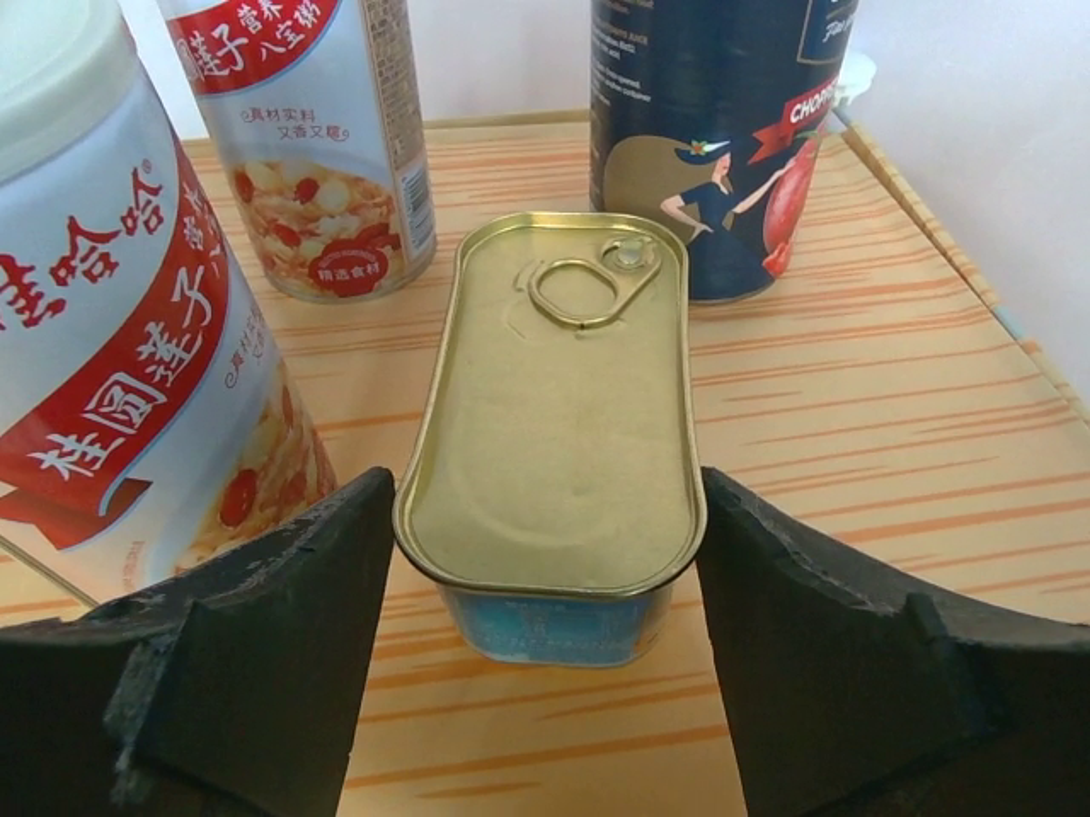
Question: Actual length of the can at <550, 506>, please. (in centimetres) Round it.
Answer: 11 cm

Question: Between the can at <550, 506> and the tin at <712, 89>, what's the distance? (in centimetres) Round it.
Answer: 12 cm

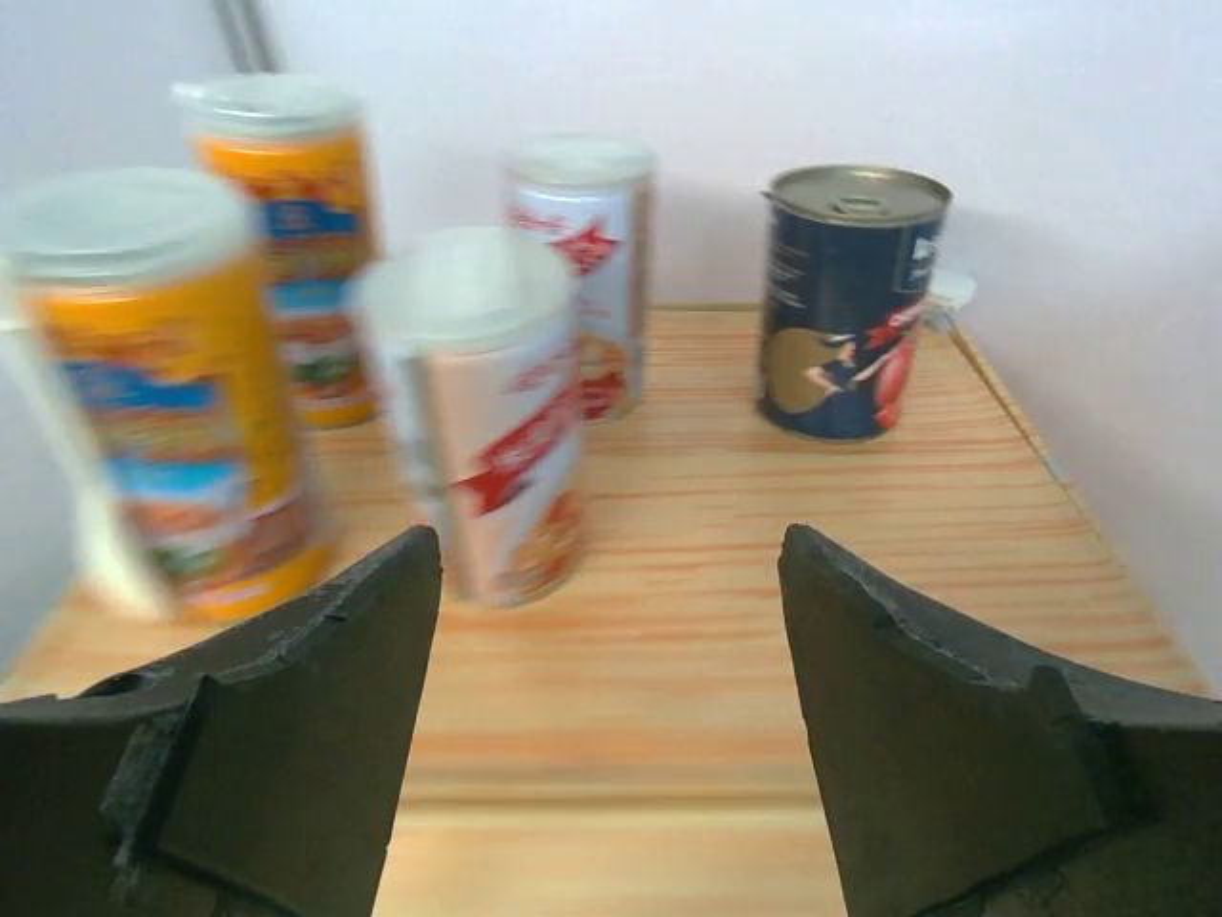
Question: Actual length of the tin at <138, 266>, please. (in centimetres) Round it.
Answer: 15 cm

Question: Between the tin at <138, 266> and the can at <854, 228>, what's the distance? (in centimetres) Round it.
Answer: 24 cm

